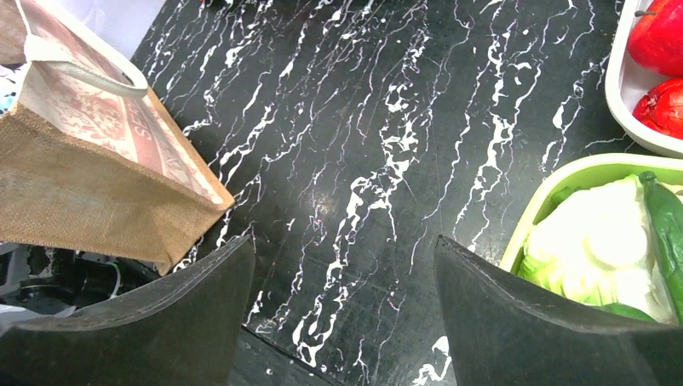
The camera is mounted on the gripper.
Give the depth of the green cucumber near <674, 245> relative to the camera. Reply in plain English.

Roughly 207 mm.

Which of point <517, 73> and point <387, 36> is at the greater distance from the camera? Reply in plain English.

Point <387, 36> lies farther out.

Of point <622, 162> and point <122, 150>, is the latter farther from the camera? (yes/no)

yes

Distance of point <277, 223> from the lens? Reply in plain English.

It's 468 mm away.

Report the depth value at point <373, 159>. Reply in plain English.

448 mm from the camera.

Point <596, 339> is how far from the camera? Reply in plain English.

Maybe 52 mm.

